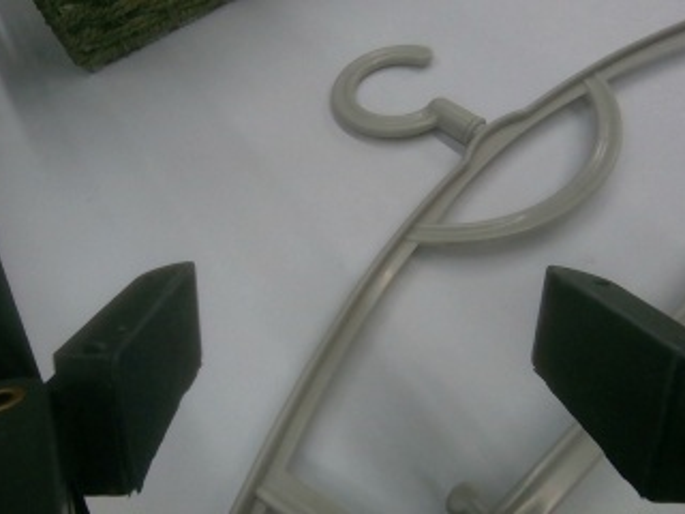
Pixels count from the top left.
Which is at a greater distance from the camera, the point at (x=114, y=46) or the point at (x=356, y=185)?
The point at (x=114, y=46) lies farther out.

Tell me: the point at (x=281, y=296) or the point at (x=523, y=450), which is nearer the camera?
The point at (x=523, y=450) is nearer.

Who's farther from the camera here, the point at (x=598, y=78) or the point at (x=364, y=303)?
It would be the point at (x=598, y=78).

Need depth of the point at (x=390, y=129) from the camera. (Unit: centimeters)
Depth: 21.7 centimeters.

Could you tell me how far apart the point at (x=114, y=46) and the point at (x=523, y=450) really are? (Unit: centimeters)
Close to 28.8 centimeters.

